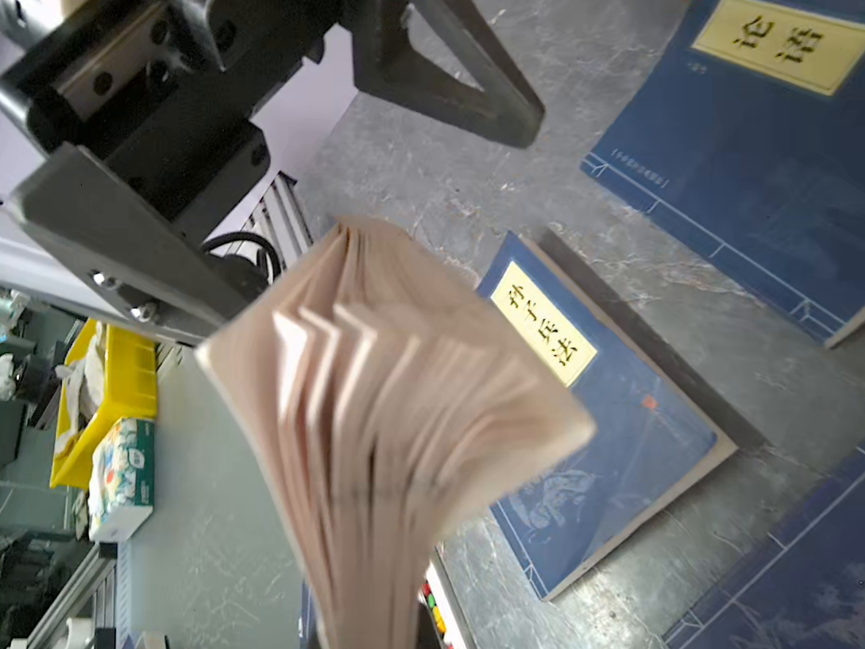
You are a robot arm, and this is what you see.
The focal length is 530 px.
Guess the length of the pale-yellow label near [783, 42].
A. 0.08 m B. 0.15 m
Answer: A
